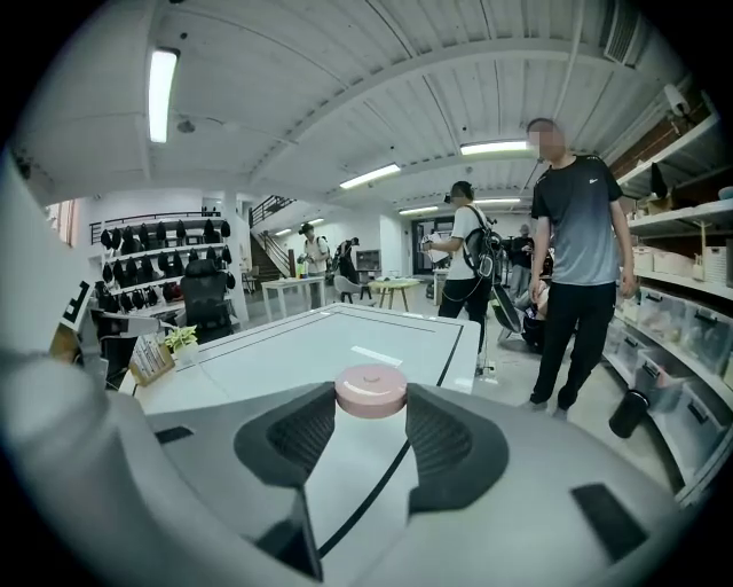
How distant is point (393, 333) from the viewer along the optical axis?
46.0 cm

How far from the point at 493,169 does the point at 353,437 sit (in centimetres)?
460.8

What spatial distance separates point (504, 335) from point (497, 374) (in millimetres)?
778

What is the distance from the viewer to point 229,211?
2549 millimetres

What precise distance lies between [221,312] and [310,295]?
5.488ft

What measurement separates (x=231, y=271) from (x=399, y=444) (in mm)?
3671

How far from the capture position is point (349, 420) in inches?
7.86

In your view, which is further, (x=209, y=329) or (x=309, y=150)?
(x=309, y=150)

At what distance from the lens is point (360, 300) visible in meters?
2.452

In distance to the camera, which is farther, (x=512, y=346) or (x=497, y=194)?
(x=497, y=194)

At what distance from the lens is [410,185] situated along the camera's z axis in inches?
151.99

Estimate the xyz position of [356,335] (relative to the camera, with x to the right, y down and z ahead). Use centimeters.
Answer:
(-3.5, 9.8, 45.7)

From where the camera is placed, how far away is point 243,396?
22.2cm

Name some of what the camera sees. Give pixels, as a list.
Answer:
- pink tape measure case [371,386]

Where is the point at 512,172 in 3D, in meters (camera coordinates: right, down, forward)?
(3.066, -2.717, 2.590)

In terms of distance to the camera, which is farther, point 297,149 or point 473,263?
point 297,149

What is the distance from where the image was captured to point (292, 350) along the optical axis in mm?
382

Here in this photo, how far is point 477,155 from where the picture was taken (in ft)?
7.334
